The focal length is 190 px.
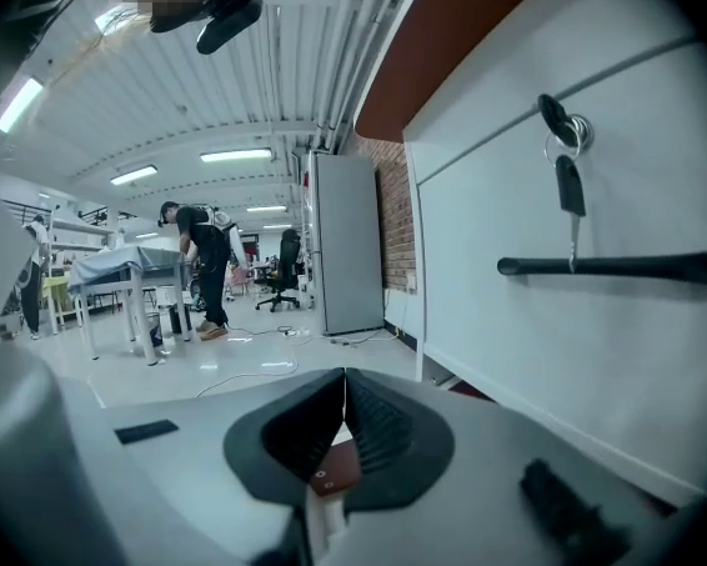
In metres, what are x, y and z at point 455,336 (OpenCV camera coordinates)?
(0.091, 0.048, 0.156)

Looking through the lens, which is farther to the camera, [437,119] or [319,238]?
[319,238]

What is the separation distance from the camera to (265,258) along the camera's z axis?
407.1 centimetres

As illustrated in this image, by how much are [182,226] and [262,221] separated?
3005mm

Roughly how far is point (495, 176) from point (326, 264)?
1.371m

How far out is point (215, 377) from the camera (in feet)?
2.816

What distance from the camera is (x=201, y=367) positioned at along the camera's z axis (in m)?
0.938

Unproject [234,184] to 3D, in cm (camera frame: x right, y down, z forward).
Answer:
(-273.9, -227.6, 357.1)

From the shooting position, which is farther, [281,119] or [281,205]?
[281,205]

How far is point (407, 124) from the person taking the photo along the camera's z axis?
0.177m

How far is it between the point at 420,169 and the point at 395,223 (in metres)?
1.270

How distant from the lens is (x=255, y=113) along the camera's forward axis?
1.973 meters

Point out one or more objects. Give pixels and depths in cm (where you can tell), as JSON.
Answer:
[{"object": "key", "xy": [568, 189]}, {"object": "person", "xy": [205, 269], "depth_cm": 136.8}, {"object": "lock", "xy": [583, 130]}, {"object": "tall grey cabinet", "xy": [344, 239], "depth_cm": 145.6}]

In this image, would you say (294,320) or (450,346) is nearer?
(450,346)

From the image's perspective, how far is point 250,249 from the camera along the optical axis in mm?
3962

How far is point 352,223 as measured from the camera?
1.465m

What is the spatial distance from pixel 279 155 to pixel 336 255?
3.081 metres

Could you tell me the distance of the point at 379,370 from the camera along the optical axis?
0.969 metres
